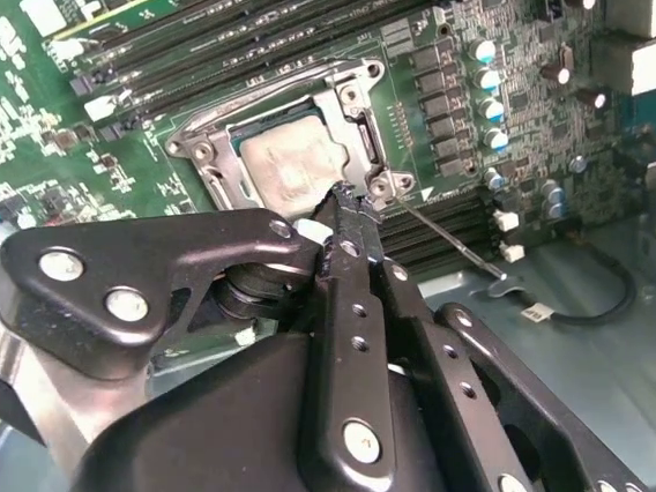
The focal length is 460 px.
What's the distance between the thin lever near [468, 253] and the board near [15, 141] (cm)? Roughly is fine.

23 cm

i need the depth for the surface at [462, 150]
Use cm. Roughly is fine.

22 cm

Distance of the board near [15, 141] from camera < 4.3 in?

no

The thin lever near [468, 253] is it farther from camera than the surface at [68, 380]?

yes

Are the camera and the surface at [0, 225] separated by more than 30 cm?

no

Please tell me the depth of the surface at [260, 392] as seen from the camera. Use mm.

70 mm

